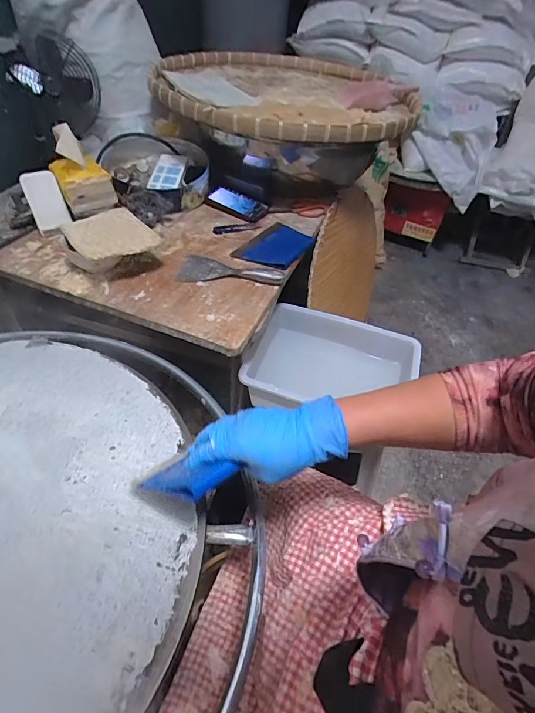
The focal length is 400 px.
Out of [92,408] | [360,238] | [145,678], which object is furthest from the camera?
[360,238]

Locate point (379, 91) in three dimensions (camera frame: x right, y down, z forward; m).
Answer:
(0.306, -0.725, 1.093)

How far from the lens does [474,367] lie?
39.5 centimetres

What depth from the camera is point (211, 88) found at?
3.848ft

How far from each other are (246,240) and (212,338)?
1.165 feet

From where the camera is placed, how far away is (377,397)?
0.406 metres

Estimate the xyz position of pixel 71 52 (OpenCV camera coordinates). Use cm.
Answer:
(-48.8, -75.9, 99.6)

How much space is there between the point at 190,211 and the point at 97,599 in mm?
868

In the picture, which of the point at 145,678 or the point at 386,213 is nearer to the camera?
the point at 145,678

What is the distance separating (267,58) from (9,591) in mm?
1703

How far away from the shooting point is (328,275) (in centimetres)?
113.1

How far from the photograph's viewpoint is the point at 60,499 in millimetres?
468

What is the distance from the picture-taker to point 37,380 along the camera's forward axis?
1.912 feet

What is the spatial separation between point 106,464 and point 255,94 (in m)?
1.177

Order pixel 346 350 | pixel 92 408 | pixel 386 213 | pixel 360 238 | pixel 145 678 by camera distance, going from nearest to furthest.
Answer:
pixel 145 678
pixel 92 408
pixel 346 350
pixel 360 238
pixel 386 213

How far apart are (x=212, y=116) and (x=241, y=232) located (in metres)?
0.257

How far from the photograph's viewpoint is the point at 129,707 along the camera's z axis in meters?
0.349

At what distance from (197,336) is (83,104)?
0.826m

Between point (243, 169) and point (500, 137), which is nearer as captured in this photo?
point (243, 169)

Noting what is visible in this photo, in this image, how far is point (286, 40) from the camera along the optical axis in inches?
79.91

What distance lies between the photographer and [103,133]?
48.25 inches

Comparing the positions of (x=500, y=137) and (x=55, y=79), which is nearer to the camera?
(x=55, y=79)

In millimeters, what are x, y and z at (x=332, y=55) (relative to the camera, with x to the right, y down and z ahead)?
(322, -1495, 1985)
